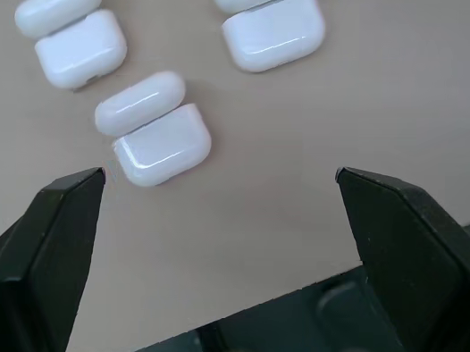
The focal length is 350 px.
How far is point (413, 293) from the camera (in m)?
0.068
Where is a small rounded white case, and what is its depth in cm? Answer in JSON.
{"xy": [272, 35], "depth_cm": 16.5}
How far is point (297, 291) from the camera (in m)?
0.161
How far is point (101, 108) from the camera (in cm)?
16.0
